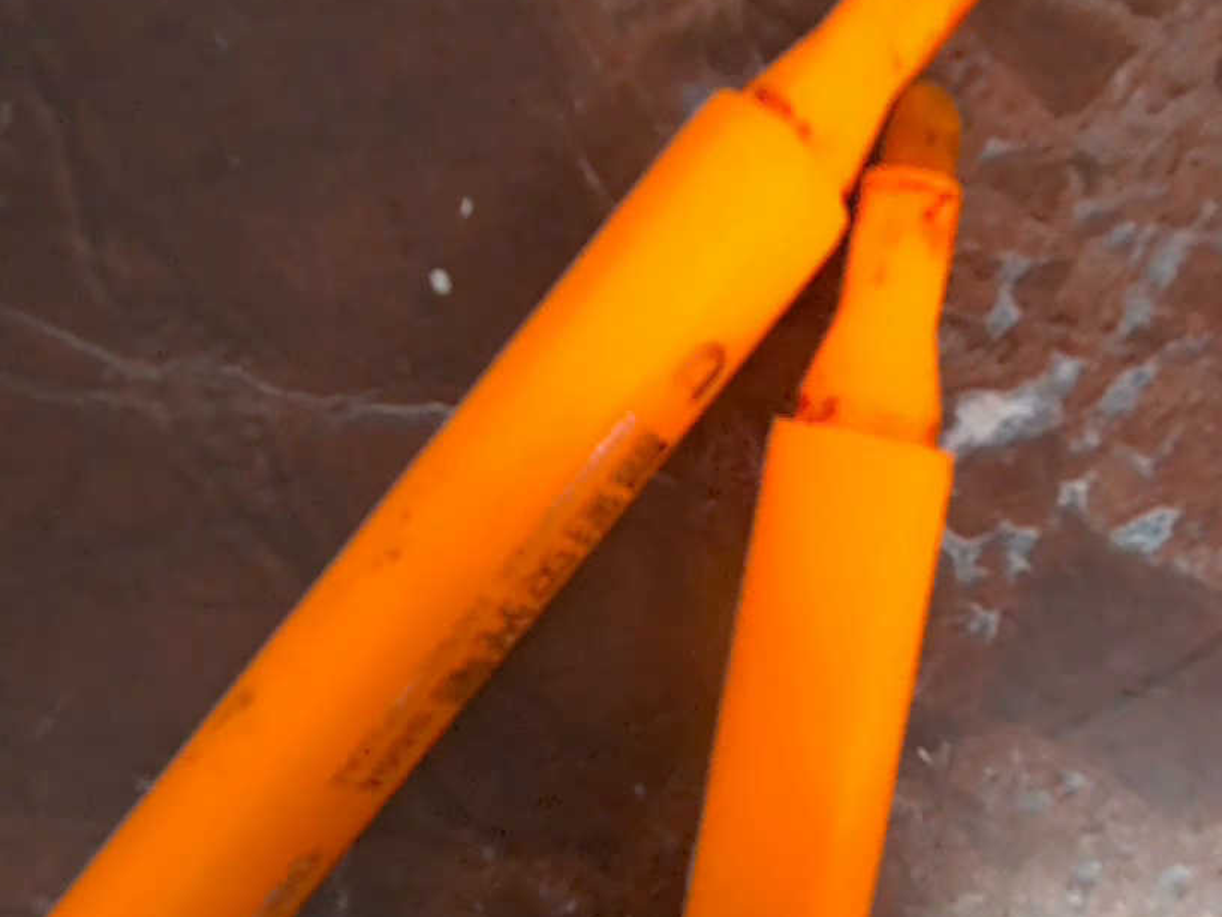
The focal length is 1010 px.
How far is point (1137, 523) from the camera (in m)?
0.094
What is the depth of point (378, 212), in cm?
8.8
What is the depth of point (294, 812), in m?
0.080
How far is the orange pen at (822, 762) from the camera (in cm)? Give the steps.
Physical size ≈ 1.5 cm
Endpoints: (715, 742), (895, 776)
Size in the image = √((895 − 715)² + (776 − 742)²) = 183 px
Distance = focal length × physical size ÷ size in the image = 1010 × 1.5 ÷ 183 = 8.3 cm
